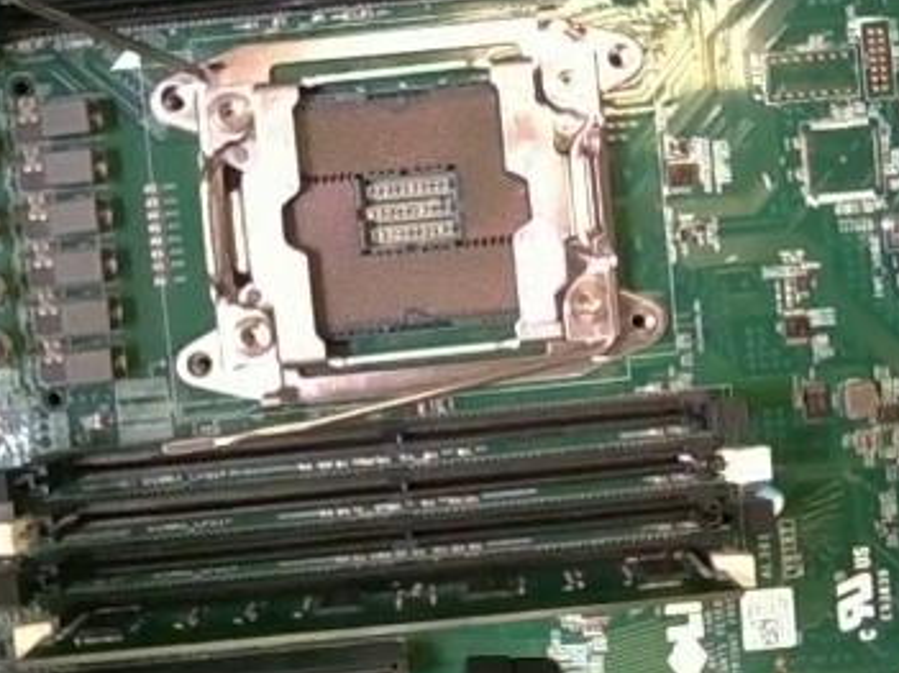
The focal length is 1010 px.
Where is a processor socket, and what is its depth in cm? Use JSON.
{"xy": [405, 185], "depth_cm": 21.2}
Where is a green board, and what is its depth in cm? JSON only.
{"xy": [828, 95], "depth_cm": 21.3}
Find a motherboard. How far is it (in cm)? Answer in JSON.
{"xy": [521, 231], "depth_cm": 20.9}
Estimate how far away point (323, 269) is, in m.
0.21
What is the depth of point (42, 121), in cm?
20.9
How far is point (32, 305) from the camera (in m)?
0.21
